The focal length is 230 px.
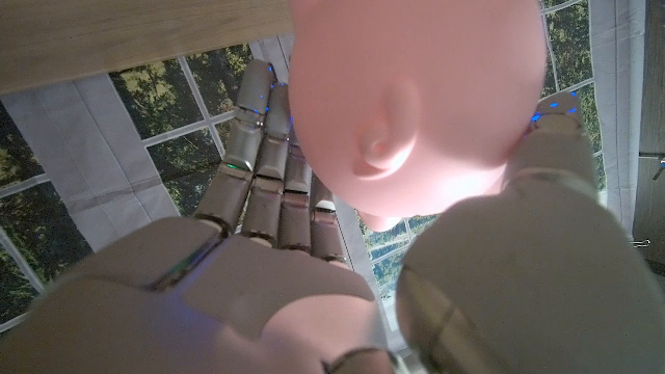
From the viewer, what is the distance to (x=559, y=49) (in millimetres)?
614

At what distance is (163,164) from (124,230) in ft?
0.445

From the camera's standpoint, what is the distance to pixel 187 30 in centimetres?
32.7

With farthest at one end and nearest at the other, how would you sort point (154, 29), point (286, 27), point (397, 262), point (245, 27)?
point (397, 262)
point (286, 27)
point (245, 27)
point (154, 29)

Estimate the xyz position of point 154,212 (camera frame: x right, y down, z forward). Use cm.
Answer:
(-34.1, 3.0, 43.5)

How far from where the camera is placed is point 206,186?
448 mm

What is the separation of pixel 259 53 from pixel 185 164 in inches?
9.26

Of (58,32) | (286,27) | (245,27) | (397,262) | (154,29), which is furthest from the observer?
(397,262)

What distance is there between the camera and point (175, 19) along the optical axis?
0.964 ft

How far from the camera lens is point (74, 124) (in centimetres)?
38.2

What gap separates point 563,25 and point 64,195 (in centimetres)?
115.4

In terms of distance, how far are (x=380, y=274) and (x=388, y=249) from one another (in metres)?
0.062

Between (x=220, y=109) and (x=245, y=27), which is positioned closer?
(x=245, y=27)

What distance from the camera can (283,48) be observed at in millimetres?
439

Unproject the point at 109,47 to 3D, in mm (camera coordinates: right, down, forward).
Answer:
(-300, -181, 307)

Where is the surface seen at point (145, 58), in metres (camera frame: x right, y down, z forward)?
(-0.300, -0.199, 0.366)

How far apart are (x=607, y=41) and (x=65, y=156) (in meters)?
1.258

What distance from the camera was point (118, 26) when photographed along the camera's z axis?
276 mm

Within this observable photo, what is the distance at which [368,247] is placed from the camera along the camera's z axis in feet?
1.844

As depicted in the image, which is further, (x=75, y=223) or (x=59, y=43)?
(x=75, y=223)

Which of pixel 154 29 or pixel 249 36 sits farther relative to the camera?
pixel 249 36

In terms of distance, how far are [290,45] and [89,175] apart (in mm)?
412

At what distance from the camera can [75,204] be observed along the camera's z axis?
0.405m
